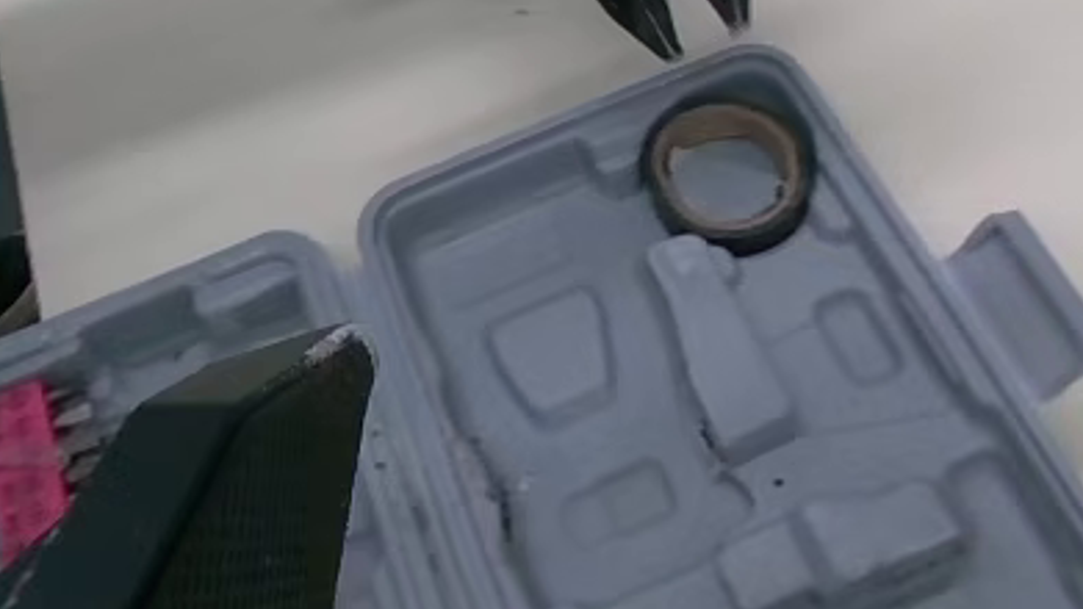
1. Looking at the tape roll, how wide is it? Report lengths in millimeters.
About 40 mm across.
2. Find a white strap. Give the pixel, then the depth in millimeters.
This image doesn't seem to have a white strap in it.
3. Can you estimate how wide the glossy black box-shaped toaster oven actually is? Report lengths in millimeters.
I can't find the glossy black box-shaped toaster oven in this picture.
